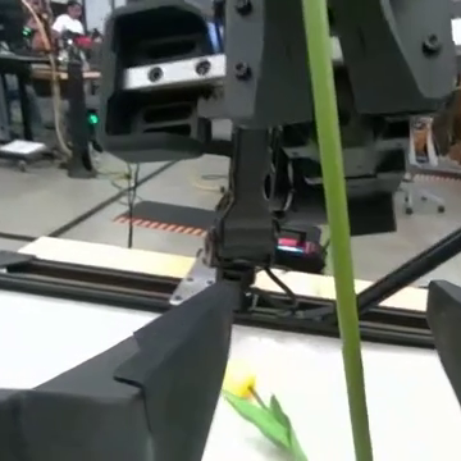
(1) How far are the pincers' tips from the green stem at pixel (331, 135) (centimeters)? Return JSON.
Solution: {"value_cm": 4.6}
